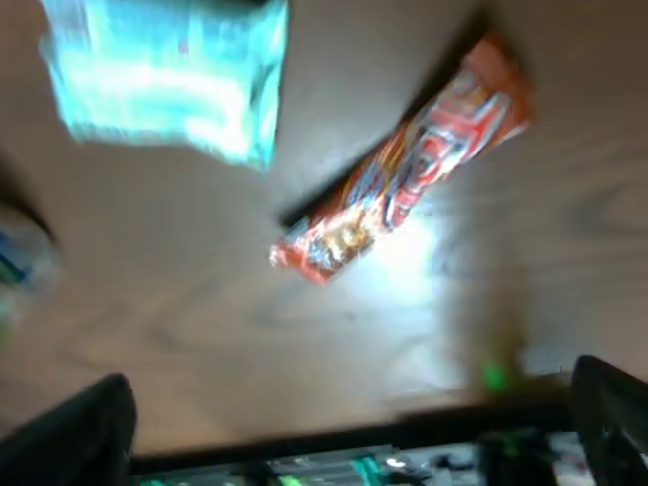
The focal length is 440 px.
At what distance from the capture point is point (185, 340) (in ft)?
1.199

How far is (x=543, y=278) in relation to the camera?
298mm

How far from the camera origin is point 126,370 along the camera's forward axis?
39.6 cm

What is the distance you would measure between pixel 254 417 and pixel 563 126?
360mm

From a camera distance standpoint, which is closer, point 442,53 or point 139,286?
point 442,53

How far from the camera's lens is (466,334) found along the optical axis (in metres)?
0.335

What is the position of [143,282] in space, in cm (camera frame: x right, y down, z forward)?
(-13.4, 3.0, 33.1)

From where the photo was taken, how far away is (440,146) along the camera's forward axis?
0.697ft

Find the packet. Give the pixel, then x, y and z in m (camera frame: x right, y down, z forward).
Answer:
(172,73), at (-0.071, -0.080, 0.209)

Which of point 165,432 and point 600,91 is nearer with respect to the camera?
point 600,91

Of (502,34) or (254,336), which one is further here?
(254,336)

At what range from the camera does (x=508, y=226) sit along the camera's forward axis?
27.5 centimetres

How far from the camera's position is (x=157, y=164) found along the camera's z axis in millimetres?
271

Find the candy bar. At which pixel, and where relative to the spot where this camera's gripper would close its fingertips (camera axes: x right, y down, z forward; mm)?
(407, 162), offset (40, -77, 135)

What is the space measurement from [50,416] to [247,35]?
0.178 meters

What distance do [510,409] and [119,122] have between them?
382mm

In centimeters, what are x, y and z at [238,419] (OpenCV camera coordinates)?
(-8.3, 17.1, 42.8)

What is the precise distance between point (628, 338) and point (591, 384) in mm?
302

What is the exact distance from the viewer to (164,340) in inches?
14.46
